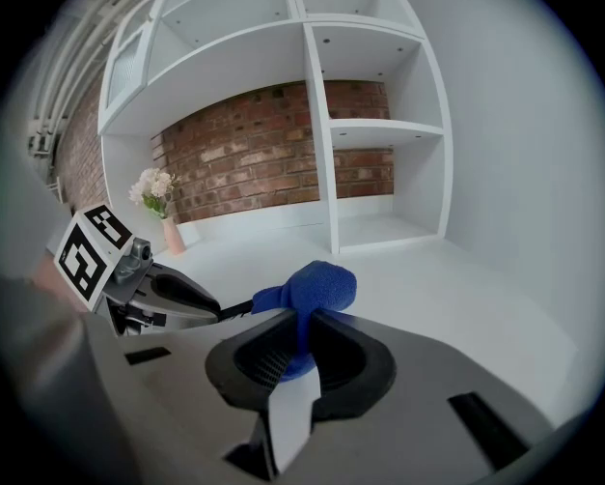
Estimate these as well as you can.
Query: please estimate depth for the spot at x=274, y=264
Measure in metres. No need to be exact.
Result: 0.31 metres from the camera.
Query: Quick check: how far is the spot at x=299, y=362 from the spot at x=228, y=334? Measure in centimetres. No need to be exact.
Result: Estimated: 7 centimetres.
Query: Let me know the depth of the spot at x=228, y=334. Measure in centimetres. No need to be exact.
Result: That's 6 centimetres.
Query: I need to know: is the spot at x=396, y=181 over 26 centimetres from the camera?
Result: yes
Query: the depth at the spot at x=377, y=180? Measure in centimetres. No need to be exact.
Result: Somewhere near 52 centimetres.
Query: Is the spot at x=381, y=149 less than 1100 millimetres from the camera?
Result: yes
